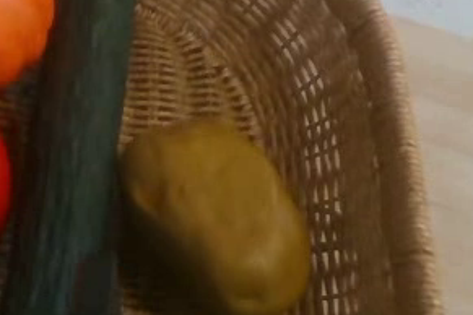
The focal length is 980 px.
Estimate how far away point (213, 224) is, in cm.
37.1
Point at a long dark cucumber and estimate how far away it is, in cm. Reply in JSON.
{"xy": [64, 205], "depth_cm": 37.6}
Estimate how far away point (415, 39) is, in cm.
51.1
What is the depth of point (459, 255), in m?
0.447
